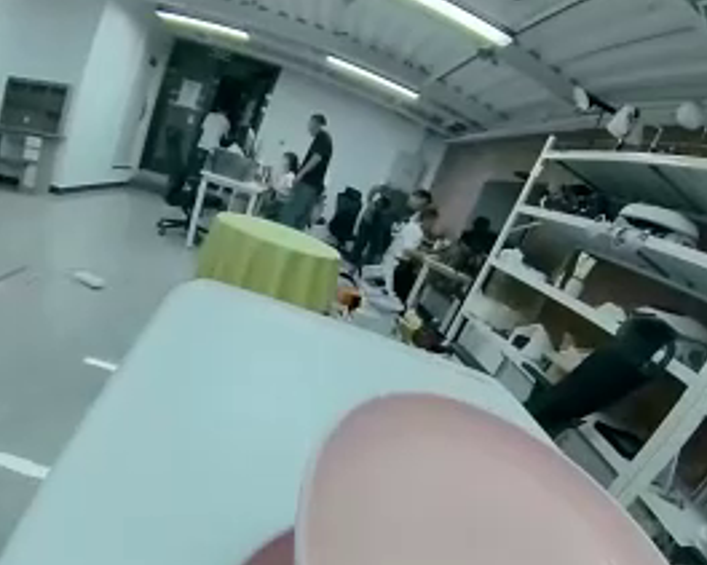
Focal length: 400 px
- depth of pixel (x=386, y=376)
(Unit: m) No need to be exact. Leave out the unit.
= 0.6
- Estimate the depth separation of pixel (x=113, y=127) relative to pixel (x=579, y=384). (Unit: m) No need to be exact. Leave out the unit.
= 4.3
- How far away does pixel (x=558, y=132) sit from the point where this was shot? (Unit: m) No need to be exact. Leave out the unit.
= 4.1
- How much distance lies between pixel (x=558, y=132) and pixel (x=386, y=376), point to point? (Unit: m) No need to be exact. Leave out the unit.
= 4.4
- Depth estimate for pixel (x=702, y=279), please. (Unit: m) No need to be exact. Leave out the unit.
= 1.6
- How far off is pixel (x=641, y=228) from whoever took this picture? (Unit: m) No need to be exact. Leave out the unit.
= 1.9
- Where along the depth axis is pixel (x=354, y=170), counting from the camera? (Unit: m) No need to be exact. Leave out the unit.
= 6.6
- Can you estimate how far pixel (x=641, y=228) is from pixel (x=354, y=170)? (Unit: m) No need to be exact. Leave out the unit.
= 5.1
